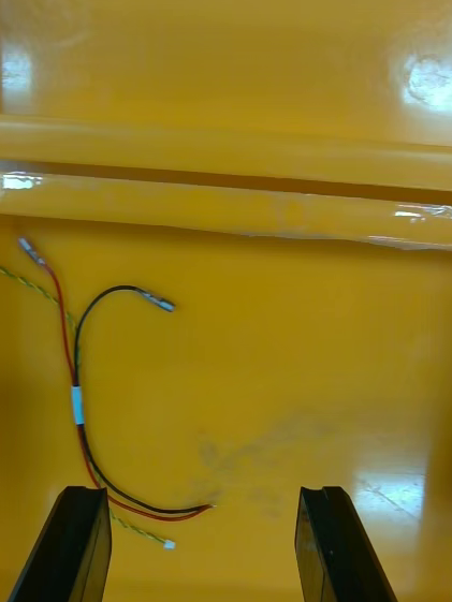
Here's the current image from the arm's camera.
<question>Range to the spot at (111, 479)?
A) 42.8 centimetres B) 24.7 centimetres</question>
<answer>B)</answer>
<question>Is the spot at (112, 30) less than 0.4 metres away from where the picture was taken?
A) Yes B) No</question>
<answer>A)</answer>
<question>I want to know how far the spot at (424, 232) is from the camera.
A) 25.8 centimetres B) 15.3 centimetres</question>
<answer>B)</answer>
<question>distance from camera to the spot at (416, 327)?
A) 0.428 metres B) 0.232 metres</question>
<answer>B)</answer>
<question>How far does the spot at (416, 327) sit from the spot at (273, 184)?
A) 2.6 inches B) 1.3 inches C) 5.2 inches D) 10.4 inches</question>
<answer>C)</answer>
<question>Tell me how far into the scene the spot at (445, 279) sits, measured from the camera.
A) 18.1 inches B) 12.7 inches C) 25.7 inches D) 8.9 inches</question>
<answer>D)</answer>
